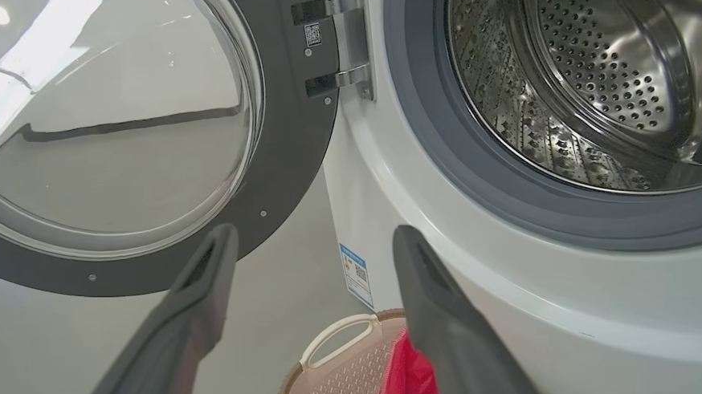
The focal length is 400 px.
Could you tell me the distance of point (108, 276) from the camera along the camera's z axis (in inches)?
15.31

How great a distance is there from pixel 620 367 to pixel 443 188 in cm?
19.5

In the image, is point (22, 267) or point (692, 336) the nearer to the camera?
point (692, 336)

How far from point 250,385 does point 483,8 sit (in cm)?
60.5

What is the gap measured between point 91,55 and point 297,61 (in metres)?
0.179

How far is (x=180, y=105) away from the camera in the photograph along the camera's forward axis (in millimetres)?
330

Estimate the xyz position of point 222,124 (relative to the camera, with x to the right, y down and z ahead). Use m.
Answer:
(-0.122, -0.069, 0.358)

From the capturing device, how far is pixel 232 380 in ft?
1.861

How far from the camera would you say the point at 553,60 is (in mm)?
546

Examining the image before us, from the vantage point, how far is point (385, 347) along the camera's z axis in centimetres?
47.9

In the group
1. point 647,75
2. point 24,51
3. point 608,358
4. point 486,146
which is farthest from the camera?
point 647,75

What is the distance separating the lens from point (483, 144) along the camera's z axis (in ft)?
1.323

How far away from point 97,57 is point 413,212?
0.339 metres

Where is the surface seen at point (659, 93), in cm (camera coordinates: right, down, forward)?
(36.9, -12.6, 49.8)

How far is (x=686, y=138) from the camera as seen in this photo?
0.497 metres

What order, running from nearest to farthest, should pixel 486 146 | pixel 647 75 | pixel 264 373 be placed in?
1. pixel 486 146
2. pixel 647 75
3. pixel 264 373

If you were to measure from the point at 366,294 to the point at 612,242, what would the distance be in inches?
14.66

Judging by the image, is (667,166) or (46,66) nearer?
(46,66)

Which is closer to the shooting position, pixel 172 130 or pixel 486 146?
pixel 172 130

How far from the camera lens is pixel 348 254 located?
59.3 cm

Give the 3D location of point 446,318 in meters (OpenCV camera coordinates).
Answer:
(0.017, 0.022, 0.076)

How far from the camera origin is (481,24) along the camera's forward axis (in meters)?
0.519

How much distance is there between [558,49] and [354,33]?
0.312 m
